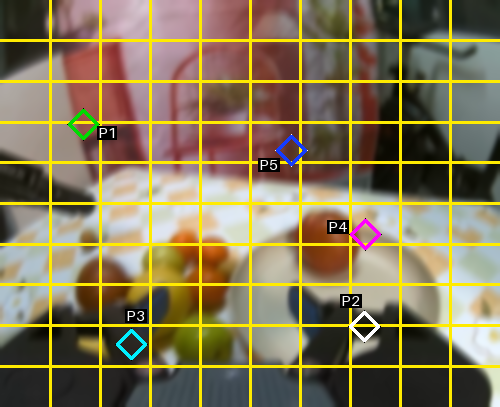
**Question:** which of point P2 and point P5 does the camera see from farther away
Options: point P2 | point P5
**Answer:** point P5

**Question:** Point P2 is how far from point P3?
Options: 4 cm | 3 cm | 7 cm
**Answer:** 7 cm

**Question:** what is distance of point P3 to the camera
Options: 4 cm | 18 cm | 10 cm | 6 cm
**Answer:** 6 cm

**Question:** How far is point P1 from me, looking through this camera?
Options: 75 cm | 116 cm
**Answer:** 75 cm

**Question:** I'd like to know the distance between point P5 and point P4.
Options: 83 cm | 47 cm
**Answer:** 83 cm

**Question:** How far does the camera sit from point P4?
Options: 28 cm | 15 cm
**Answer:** 28 cm

